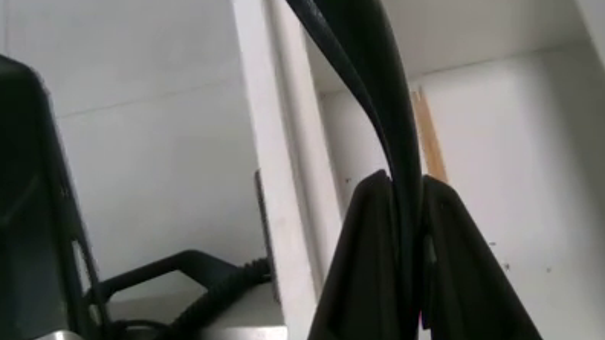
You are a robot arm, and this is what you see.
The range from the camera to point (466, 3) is 374 millimetres.
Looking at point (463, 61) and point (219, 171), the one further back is point (219, 171).
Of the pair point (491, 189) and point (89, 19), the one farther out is point (89, 19).
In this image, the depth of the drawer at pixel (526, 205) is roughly 394 millimetres.
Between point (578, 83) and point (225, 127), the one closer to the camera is point (578, 83).
